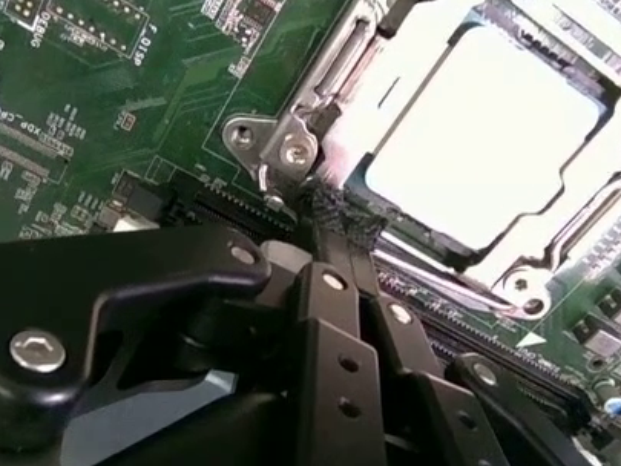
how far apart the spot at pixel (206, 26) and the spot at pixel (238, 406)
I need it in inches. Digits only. 3.5
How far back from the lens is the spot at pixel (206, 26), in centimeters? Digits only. 13.6
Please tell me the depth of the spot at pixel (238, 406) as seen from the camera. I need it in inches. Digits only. 3.3
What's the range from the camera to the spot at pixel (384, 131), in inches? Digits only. 5.5
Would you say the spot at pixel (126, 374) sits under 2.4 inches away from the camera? no
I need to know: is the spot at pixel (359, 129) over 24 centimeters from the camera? no
